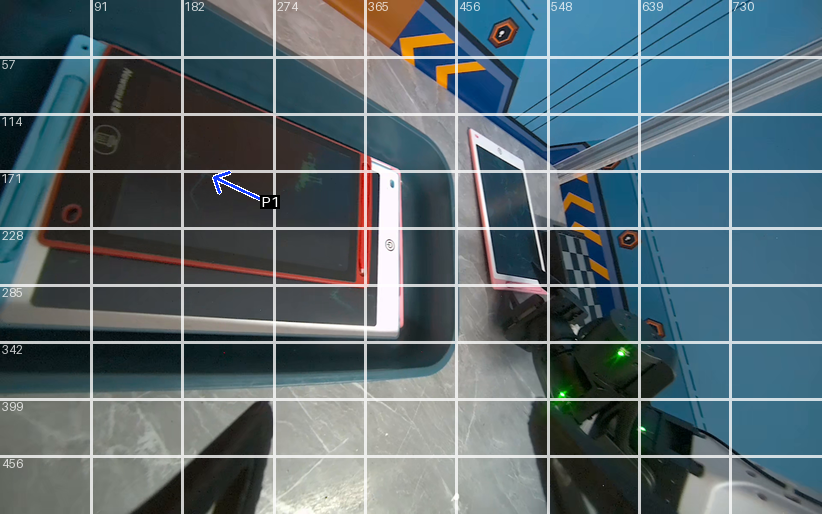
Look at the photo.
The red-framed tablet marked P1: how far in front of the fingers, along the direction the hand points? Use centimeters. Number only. 17.2
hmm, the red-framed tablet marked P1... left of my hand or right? left
